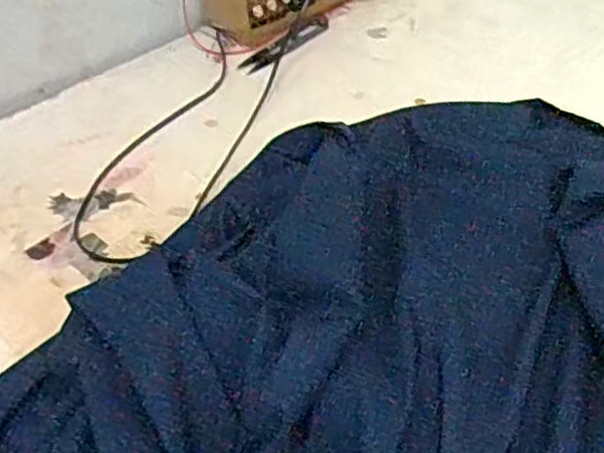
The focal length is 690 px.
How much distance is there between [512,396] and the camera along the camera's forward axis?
1.285 feet

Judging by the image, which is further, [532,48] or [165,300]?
[532,48]

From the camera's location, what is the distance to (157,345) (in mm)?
399

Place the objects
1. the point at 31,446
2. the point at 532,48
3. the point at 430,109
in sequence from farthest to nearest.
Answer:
1. the point at 532,48
2. the point at 430,109
3. the point at 31,446

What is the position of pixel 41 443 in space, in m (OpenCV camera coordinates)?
(-0.141, 0.121, 0.401)

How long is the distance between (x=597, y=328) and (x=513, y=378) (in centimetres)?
6.4

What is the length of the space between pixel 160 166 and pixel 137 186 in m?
0.026

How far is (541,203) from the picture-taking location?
0.491 metres

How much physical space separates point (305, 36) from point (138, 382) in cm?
43.7

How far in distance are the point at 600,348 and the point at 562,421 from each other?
56mm

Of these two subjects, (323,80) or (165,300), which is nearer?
(165,300)

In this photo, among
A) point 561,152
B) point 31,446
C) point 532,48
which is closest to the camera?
point 31,446

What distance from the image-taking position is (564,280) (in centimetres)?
44.0

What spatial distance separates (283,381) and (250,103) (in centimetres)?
32.3

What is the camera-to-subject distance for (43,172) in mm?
599

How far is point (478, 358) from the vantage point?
0.413 meters

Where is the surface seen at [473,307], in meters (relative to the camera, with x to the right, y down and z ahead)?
(0.113, 0.053, 0.436)

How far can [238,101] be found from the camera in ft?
2.127

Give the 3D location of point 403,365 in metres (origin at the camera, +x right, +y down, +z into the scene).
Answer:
(0.063, 0.085, 0.410)

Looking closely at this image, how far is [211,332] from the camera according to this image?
1.327ft

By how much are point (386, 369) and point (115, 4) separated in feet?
1.561

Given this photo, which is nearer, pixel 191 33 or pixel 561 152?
pixel 561 152

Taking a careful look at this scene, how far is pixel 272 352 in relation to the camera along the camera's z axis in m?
0.401
